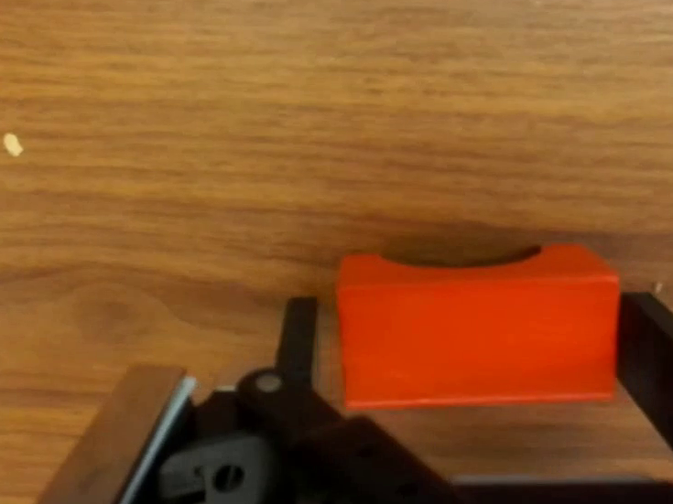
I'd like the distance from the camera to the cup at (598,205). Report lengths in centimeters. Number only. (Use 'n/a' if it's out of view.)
n/a

What's the z-distance of pixel (436,218) from the camera, in centimeters? Number only.
17.0

